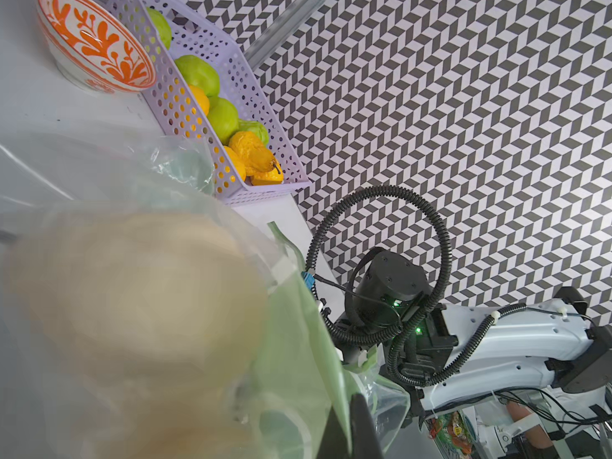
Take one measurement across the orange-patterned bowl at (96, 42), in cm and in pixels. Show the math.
Actual span ~ 9.4 cm
Edge pixels: (60, 71), (113, 17)
Span in the image = sqrt((113 - 60)**2 + (71 - 17)**2) = 76 px
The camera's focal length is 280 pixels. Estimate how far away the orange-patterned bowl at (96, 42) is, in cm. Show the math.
Distance = focal length * actual span / span in the image = 280 * 9.4 / 76 = 34.6 cm
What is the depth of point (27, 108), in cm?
28.5
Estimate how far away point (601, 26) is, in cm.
54.0
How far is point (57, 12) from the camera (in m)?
0.312
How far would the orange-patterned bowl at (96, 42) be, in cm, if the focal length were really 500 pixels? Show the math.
Distance = focal length * actual span / span in the image = 500 * 9.4 / 76 = 61.8 cm
